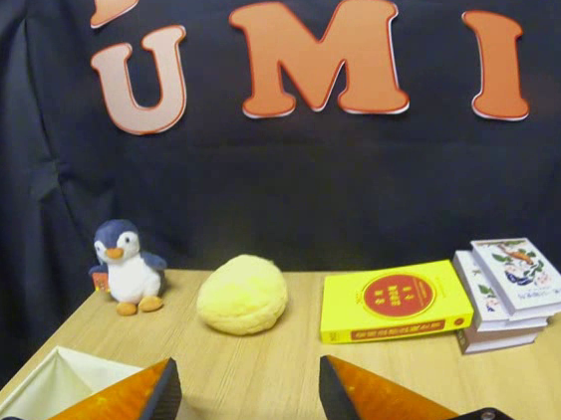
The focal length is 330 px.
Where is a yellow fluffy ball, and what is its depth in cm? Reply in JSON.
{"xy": [243, 295], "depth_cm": 53.1}
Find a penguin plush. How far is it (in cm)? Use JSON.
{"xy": [128, 266], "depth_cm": 65.2}
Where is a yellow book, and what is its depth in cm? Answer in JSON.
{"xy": [395, 302], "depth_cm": 51.7}
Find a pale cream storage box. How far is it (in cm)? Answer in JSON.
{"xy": [66, 382], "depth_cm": 34.5}
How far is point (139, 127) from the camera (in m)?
0.804
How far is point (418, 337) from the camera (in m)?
0.485
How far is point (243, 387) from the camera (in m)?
0.455
